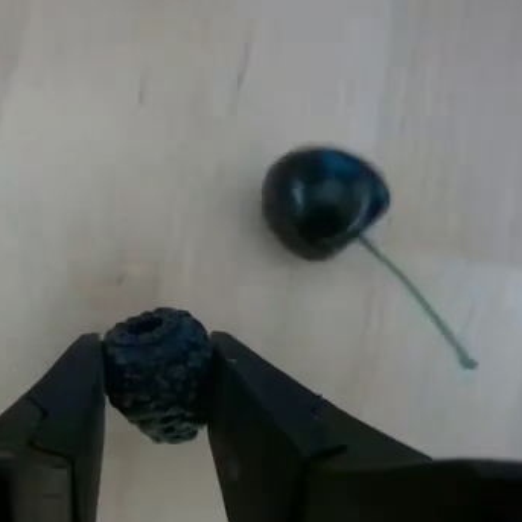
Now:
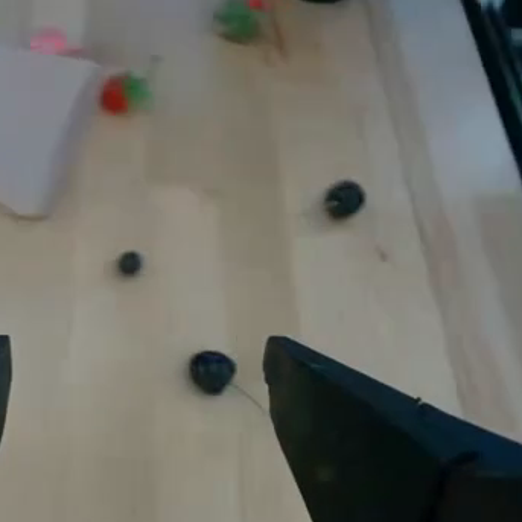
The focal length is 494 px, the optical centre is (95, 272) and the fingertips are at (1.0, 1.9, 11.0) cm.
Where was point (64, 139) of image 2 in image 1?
out of view
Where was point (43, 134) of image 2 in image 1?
out of view
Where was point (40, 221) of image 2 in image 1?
out of view
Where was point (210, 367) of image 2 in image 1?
[323, 189]
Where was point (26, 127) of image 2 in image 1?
out of view
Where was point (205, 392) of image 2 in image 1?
[293, 249]
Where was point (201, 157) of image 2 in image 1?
out of view
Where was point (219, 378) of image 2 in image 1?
[339, 217]
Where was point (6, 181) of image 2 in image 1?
out of view
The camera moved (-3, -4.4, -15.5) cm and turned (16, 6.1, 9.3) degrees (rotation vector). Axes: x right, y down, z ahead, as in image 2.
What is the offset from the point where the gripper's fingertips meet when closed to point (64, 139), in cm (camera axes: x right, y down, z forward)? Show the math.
In image 1: out of view, so can't triangulate
Estimated depth: about 31.7 cm
Right of the camera = (x - centre x) * depth / focal length = (64 - 95) * 31.7 / 494 = -2.0 cm
Down from the camera = (y - centre y) * depth / focal length = (139 - 272) * 31.7 / 494 = -8.5 cm
From the fingertips = (right, down, depth) - fingertips = (-2.0, -8.5, 31.7) - (1.0, 1.9, 11.0) = (-3.0, -10.4, 20.7) cm
Between the fingers? no
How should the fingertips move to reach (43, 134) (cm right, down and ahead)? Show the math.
In image 1: out of view, so can't triangulate
Estimated depth: about 31.7 cm
Right of the camera = (x - centre x) * depth / focal length = (43 - 95) * 31.7 / 494 = -3.3 cm
Down from the camera = (y - centre y) * depth / focal length = (134 - 272) * 31.7 / 494 = -8.9 cm
From the fingertips = (right, down, depth) - fingertips = (-3.3, -8.9, 31.7) - (1.0, 1.9, 11.0) = (-4.3, -10.8, 20.7) cm
Between the fingers? no
